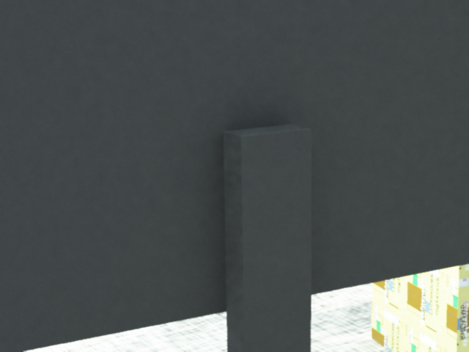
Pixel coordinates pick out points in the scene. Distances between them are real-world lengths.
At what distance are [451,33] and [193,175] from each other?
0.772ft

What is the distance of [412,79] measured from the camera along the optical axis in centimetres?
80.6

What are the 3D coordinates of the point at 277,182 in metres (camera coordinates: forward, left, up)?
(0.733, -0.029, -0.004)

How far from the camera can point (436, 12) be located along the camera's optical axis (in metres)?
0.806

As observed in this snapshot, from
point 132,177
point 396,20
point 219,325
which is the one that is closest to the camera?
point 132,177

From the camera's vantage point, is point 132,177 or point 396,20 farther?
point 396,20

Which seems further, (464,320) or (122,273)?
(464,320)

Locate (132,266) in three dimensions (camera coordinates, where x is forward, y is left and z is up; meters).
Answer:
(0.721, 0.068, -0.060)

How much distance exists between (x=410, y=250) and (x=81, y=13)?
0.324 m

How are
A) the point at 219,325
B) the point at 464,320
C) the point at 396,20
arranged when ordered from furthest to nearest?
the point at 219,325
the point at 464,320
the point at 396,20

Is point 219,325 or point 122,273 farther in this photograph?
point 219,325

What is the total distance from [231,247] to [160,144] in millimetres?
89

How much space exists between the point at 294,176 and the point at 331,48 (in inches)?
3.88

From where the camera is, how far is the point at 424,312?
1015 mm

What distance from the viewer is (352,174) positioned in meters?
0.796

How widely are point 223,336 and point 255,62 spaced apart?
47.0 cm

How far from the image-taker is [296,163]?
0.738m

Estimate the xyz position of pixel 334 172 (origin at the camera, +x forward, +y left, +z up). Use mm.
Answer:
(787, -73, 2)

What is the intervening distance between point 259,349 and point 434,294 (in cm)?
29.7

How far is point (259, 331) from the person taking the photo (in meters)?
0.748

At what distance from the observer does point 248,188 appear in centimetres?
72.3

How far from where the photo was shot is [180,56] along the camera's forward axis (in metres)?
0.711

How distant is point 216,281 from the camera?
0.756 meters
